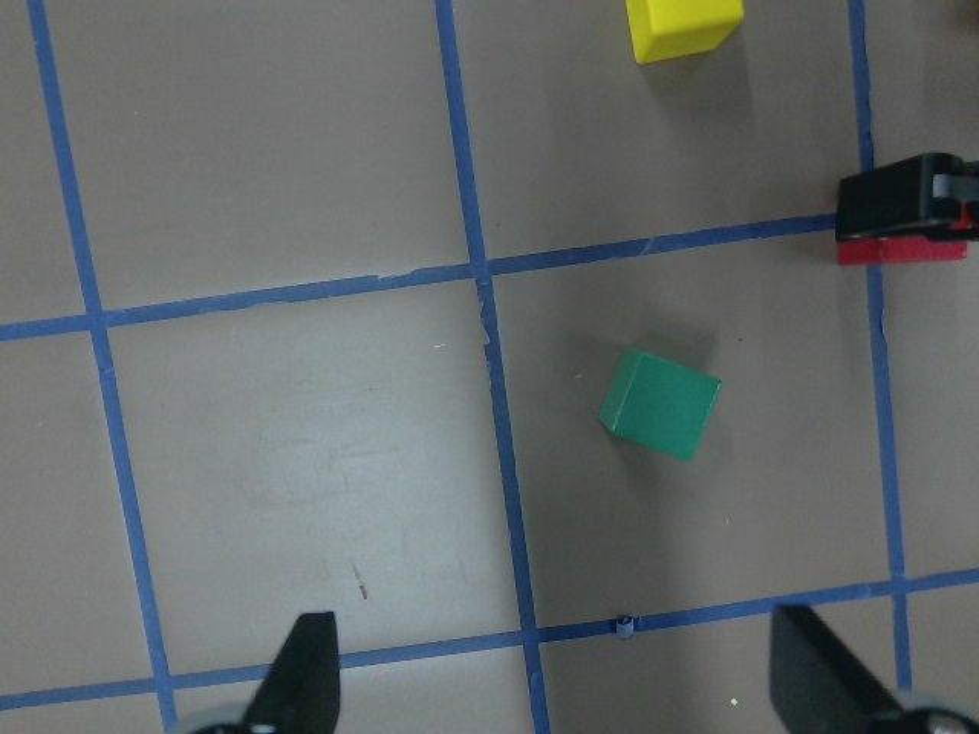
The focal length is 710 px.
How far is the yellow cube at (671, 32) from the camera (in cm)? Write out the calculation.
Physical size ~ 5.5 cm
Opposite edges: (630, 32), (731, 32)
Size in pixels = 731 - 630 = 101 px
Distance from the camera = focal length * physical size / size in pixels = 710 * 5.5 / 101 = 38.7 cm
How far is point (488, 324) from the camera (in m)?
0.438
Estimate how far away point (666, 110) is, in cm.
42.5
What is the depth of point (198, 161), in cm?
42.6
